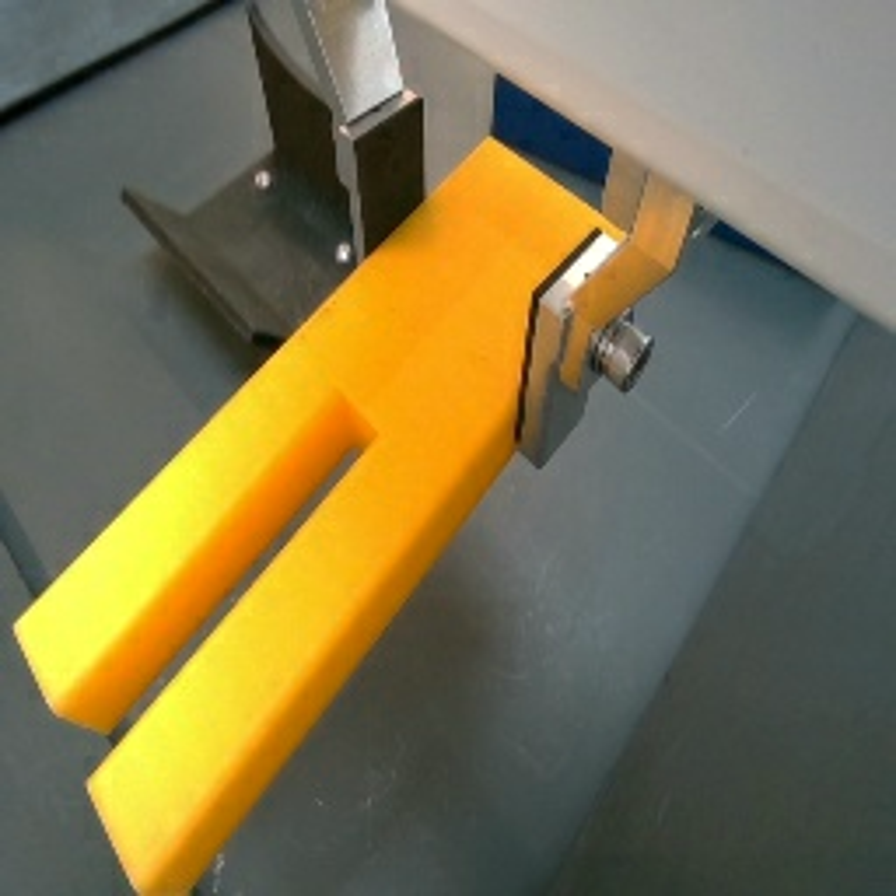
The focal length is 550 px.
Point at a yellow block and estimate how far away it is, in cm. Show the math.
Pixel: (414, 362)
Endpoints: (208, 430), (411, 585)
Span in the image = sqrt((411 - 208)**2 + (585 - 430)**2) = 255 px
Physical span ~ 5.9 cm
Distance = focal length * physical span / span in the image = 550 * 5.9 / 255 = 12.7 cm
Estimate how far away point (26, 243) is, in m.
0.34
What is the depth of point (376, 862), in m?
0.20
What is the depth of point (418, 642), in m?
0.23
